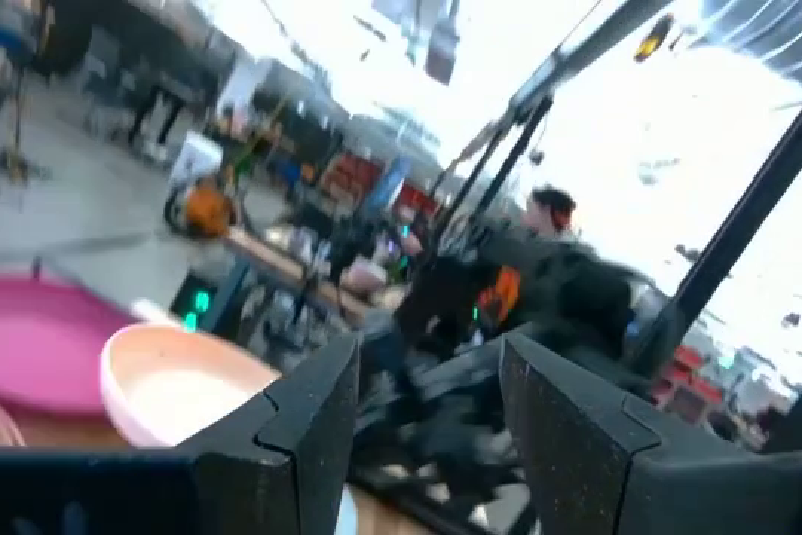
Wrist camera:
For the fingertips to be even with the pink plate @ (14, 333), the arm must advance 27 cm.
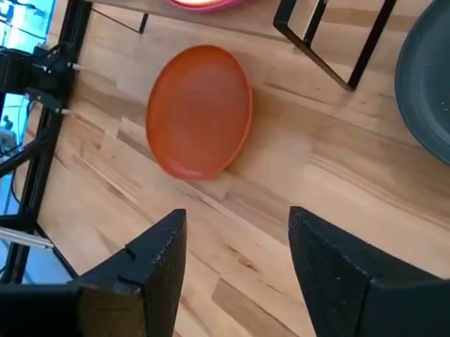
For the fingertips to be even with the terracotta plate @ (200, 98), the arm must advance 37 cm.
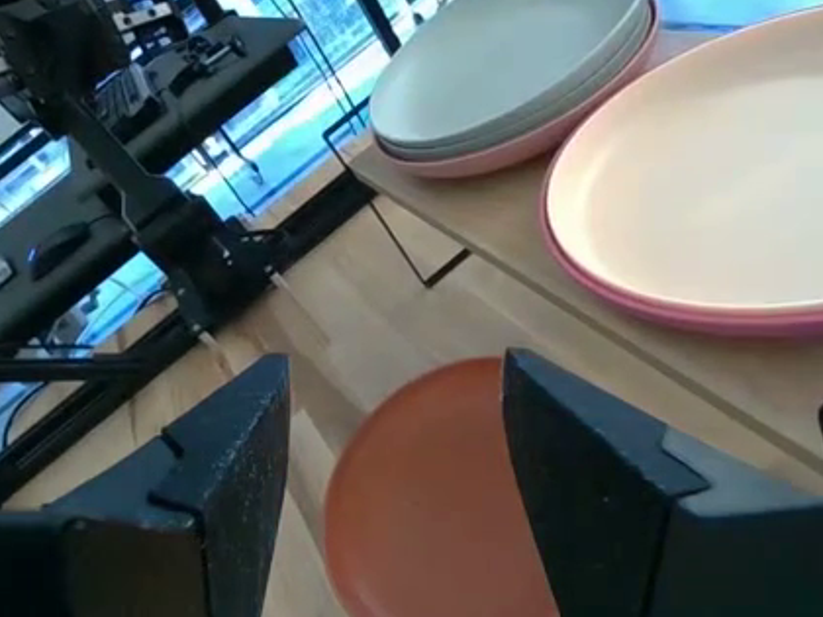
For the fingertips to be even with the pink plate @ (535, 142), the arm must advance 26 cm.
